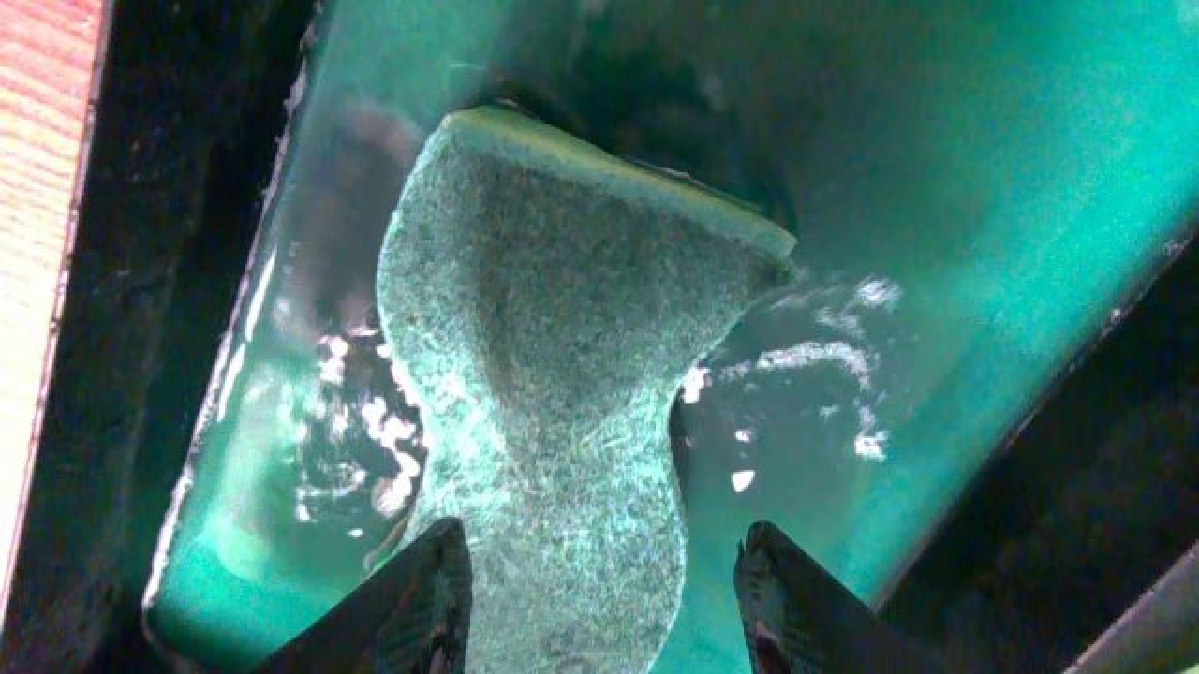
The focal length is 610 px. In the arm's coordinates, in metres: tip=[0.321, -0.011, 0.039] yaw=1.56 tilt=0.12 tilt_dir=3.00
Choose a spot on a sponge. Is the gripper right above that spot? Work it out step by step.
Sponge: pixel (576, 270)
Where the gripper would land: (597, 446)
Error right in the picture ≈ -0.004 m
Error up in the picture ≈ 0.037 m
Picture right, in the arm's axes = (cos(yaw), sin(yaw)) = (cos(1.56), sin(1.56)) = (0.011, 1.000)
Picture up, in the arm's axes = (-sin(yaw), cos(yaw)) = (-1.000, 0.011)
Move = error right · picture right + error up · picture up = -0.004 · (0.011, 1.000) + 0.037 · (-1.000, 0.011) = (-0.037, -0.004) m
Goal = tip + move = (0.321, -0.011) + (-0.037, -0.004) = (0.284, -0.015) m
Length of the move = √((-0.037)² + (-0.004)²) = 0.037 m
Lined up (within 0.02 m)? 0.037 ≥ 0.02, so no
